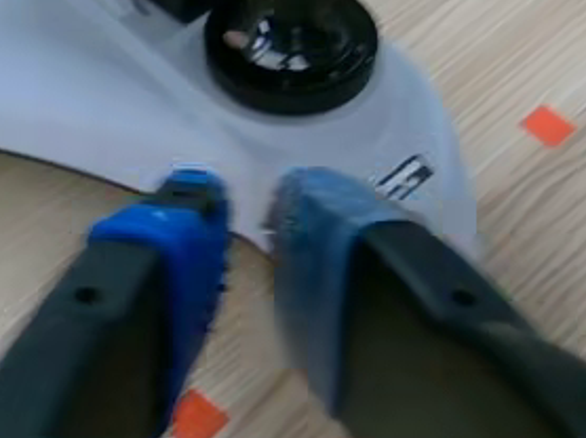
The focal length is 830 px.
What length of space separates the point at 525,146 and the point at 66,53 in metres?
0.210

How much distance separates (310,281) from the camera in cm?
11.7

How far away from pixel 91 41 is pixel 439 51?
18.2 centimetres

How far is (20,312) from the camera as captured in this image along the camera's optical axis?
1.081 ft

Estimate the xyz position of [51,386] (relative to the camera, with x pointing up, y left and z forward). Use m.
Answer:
(-0.016, 0.022, 0.074)

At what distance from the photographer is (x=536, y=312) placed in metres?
0.343

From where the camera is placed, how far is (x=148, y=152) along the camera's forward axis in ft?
1.060

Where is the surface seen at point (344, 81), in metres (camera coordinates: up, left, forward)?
(0.048, -0.017, 0.296)

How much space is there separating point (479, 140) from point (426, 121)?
0.275ft

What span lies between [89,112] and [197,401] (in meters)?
0.121

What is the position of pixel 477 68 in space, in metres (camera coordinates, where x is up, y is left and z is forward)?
(0.074, -0.089, 0.420)

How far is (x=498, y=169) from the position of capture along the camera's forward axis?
0.384 metres

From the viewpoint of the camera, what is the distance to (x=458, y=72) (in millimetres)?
419

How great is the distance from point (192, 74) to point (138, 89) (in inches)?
1.02

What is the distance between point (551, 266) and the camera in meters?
0.356

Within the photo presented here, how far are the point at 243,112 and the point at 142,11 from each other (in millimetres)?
63

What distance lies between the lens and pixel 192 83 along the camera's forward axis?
30.7 cm

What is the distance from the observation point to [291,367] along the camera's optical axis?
322 millimetres
